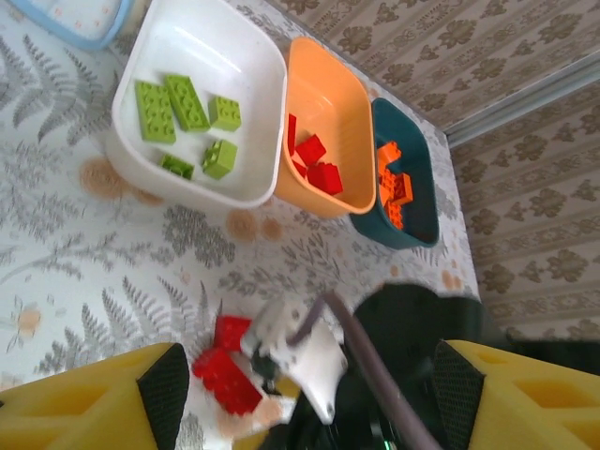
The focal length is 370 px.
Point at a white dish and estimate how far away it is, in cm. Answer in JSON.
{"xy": [201, 39], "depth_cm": 44.0}
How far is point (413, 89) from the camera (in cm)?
83.3
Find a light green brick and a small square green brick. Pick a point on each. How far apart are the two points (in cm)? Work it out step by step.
Light green brick: at (186, 103), depth: about 39.6 cm
Small square green brick: at (223, 110), depth: about 41.3 cm
Gap in the image plane: about 3.8 cm
Depth gap = 41.3 - 39.6 = 1.7 cm
Distance = sqrt(gap in the image plane^2 + depth gap^2) = sqrt(3.8^2 + 1.7^2) = 4.2 cm
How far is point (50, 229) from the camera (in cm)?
28.7
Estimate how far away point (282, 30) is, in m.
0.583
